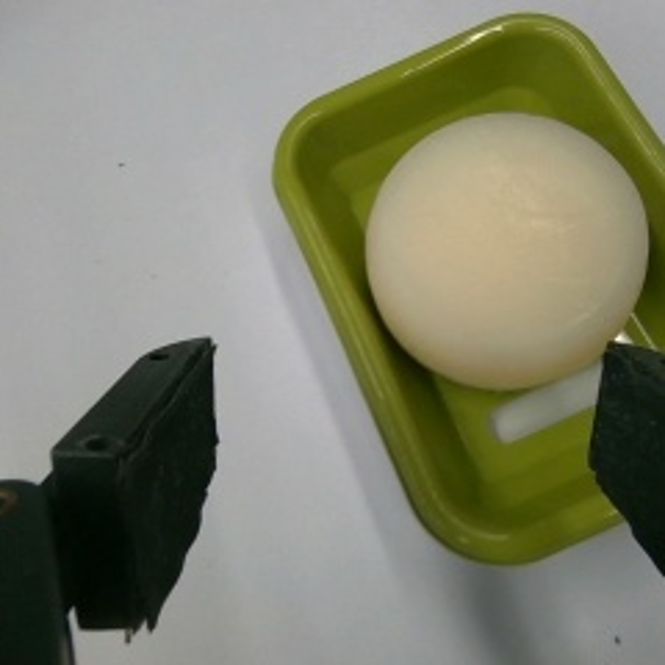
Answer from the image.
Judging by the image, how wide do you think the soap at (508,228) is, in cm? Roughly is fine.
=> 6cm
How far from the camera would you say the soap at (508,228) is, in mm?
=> 137mm
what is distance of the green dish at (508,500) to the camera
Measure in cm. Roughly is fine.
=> 15cm
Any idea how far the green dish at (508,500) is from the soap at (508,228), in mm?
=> 68mm
